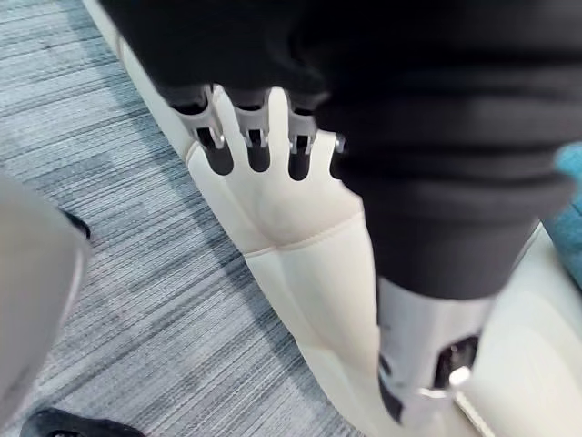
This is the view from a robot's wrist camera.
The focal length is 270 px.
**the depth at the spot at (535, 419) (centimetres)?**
Roughly 25.0 cm.

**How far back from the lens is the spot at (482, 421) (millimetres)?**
Roughly 275 mm.

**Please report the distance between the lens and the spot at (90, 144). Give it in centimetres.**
Roughly 53.9 cm.

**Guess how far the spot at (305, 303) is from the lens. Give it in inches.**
Roughly 15.8 in.

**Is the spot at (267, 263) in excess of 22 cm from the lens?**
Yes.

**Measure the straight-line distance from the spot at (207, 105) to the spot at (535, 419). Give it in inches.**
Roughly 14.6 in.

